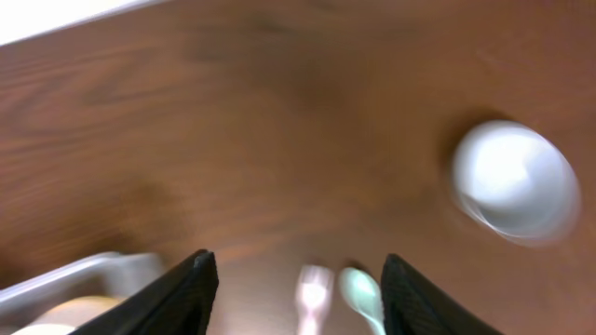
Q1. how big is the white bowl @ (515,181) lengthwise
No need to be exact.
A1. Approximately 17 centimetres.

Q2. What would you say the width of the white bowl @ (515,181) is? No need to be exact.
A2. Approximately 12 centimetres.

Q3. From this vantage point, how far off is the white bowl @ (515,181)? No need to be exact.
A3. Approximately 37 centimetres.

